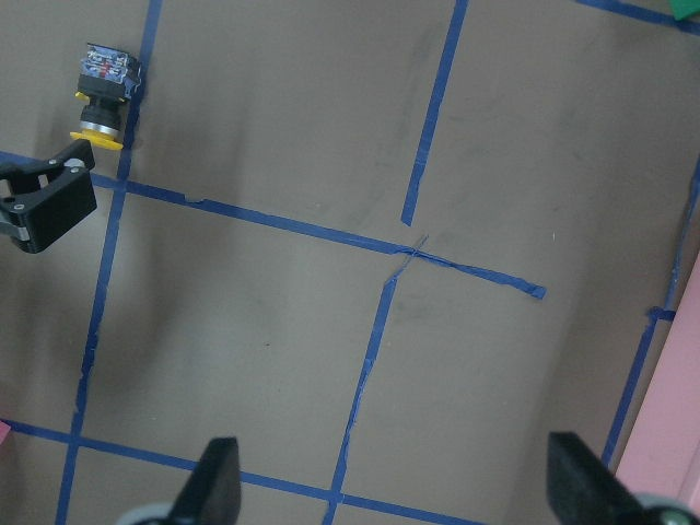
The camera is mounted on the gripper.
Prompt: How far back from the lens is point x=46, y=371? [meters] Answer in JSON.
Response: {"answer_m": 0.451}

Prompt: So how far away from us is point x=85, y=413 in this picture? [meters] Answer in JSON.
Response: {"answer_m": 0.456}

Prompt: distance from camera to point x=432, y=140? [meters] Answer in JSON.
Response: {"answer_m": 0.429}

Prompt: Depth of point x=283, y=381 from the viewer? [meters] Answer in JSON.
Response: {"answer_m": 0.454}

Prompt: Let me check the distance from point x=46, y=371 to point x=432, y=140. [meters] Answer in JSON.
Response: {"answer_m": 0.396}

